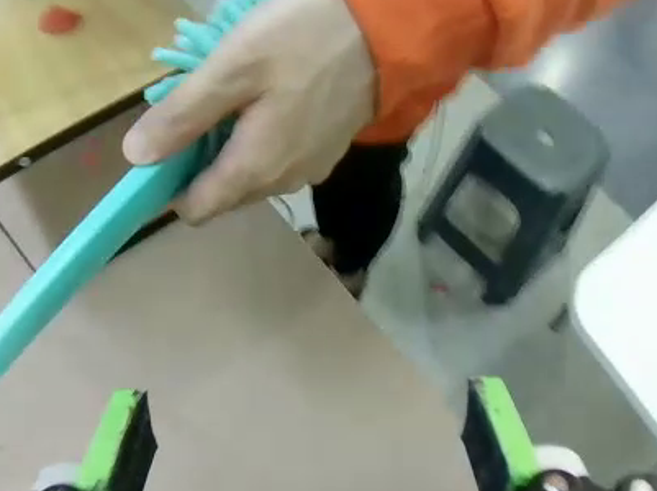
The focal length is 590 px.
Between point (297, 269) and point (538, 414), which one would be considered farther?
point (538, 414)

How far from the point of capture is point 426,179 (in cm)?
163.9

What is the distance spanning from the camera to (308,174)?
0.28 meters

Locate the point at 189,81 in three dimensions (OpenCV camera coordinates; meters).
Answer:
(-0.059, -0.071, 0.242)

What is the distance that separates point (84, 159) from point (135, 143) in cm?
33.6

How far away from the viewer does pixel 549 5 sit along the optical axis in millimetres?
294

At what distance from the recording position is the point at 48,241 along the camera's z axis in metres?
0.49

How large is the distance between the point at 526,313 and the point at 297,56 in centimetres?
131.1

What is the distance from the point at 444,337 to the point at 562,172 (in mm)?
486

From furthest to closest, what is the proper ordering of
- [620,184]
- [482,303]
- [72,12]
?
[620,184]
[482,303]
[72,12]

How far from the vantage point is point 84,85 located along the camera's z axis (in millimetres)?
370

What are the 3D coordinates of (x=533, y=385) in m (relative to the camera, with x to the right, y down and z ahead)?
(0.495, 0.337, 1.340)

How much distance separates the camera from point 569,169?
1.15 metres

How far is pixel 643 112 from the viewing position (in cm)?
175.5

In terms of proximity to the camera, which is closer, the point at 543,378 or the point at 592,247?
the point at 543,378

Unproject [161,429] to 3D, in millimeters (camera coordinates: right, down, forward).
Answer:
(-124, 141, 421)

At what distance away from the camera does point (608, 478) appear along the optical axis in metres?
1.22

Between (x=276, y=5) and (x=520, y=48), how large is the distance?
0.13m

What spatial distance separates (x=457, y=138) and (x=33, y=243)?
4.682 feet

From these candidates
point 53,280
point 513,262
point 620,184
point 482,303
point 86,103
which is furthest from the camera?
point 620,184

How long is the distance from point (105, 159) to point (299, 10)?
358mm

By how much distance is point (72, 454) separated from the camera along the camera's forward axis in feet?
1.33
